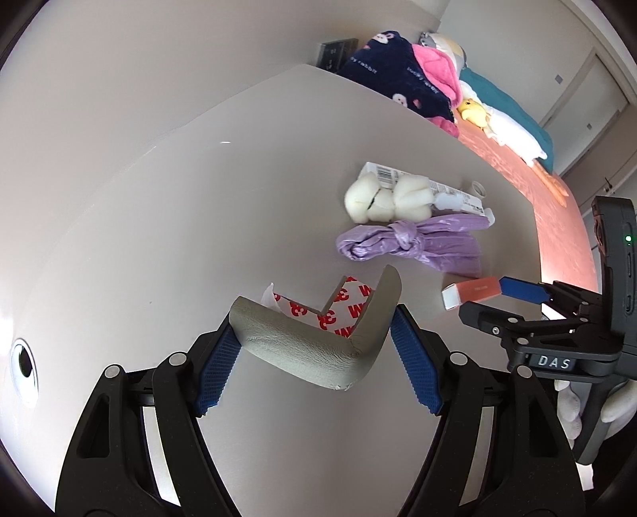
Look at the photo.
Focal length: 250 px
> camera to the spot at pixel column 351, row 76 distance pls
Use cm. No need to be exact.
The camera sees the spot at pixel column 351, row 76 at a depth of 43 centimeters.
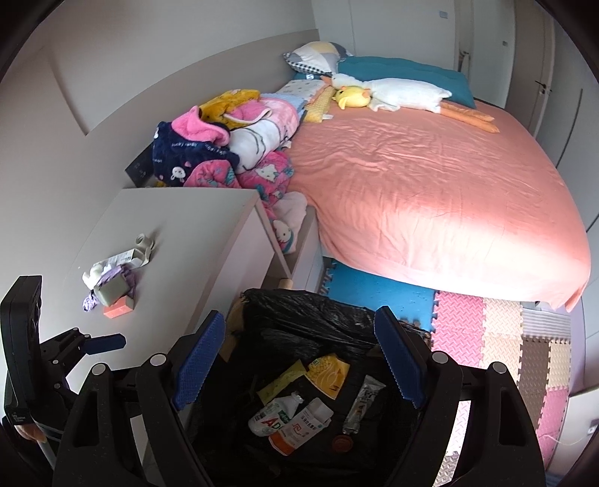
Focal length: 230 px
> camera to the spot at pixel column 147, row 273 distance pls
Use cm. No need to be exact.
The camera sees the spot at pixel column 147, row 273 at a depth of 33 centimeters.
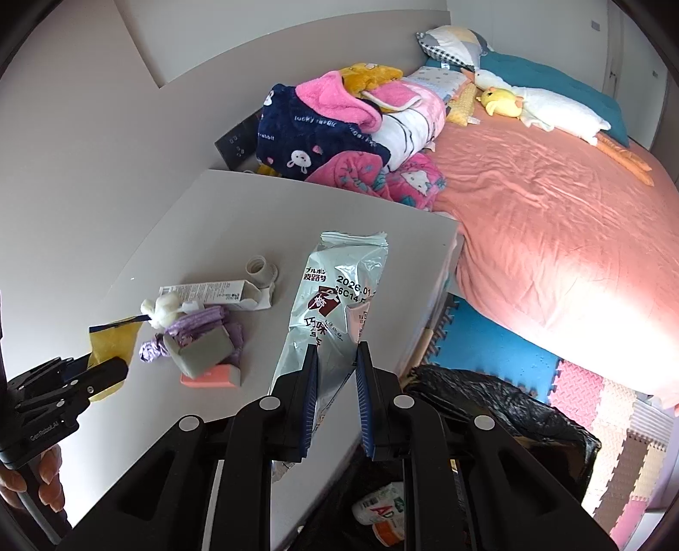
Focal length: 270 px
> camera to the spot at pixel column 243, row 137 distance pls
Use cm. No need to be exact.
The camera sees the spot at pixel column 243, row 137 at a depth of 52 centimeters.
